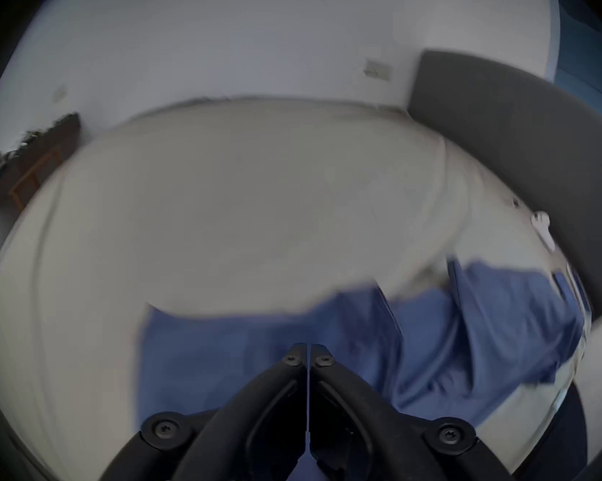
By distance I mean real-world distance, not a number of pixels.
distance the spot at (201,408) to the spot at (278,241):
18.4 centimetres.
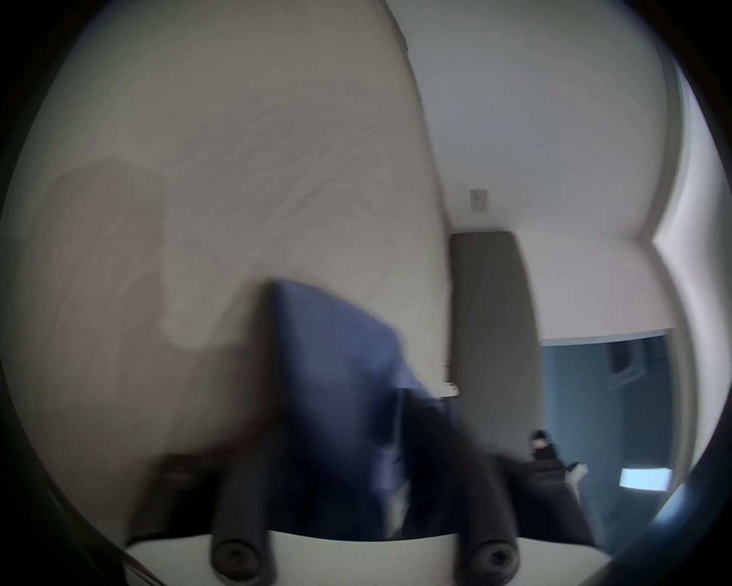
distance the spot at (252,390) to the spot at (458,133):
135.3 centimetres.
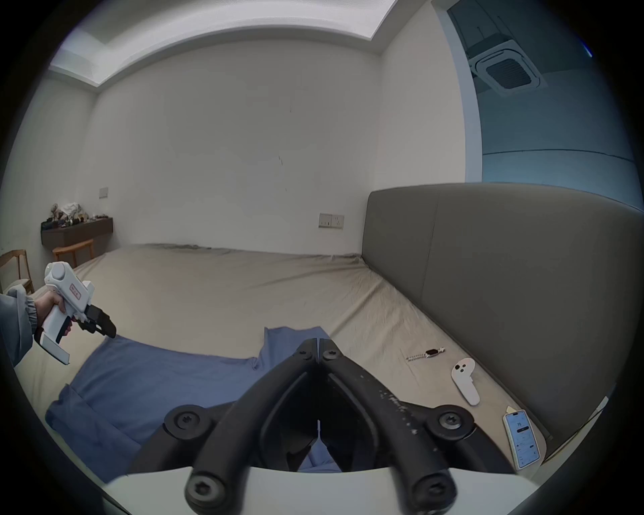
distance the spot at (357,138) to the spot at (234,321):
136.9 centimetres.
